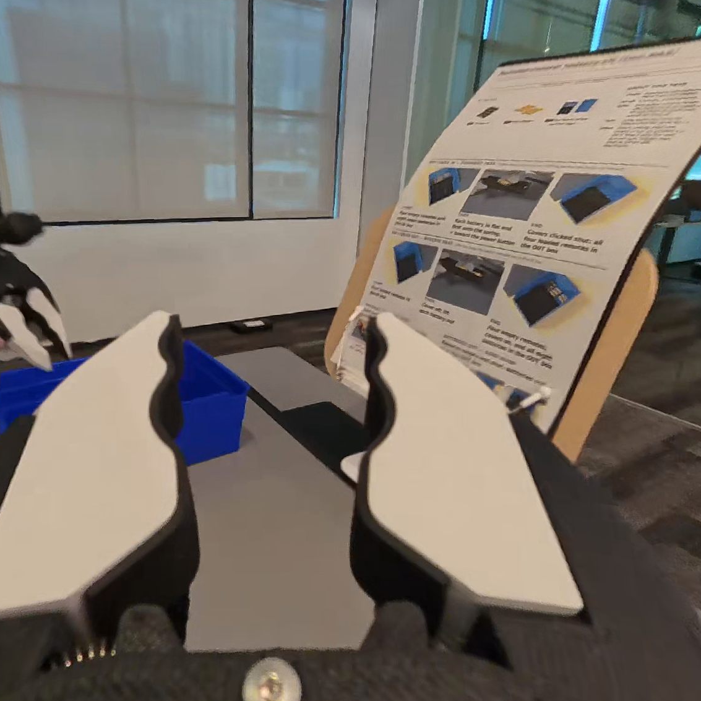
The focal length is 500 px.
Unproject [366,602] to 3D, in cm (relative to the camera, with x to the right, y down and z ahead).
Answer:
(0.9, 23.6, 47.9)

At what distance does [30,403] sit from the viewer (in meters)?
0.654

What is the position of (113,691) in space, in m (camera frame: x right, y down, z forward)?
(-0.024, 0.034, 0.047)

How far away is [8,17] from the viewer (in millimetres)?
2232

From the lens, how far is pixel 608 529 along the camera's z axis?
78mm

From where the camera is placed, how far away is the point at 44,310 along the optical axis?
0.545 m

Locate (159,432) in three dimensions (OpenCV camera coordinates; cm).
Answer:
(-3.5, 1.5, 8.6)

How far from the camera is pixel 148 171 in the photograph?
2.879 meters

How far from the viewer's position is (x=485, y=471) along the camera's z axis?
0.277 ft

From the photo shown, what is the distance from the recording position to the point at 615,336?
0.429 meters

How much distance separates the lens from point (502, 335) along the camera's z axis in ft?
1.624

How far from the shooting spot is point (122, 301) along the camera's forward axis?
293.6 centimetres
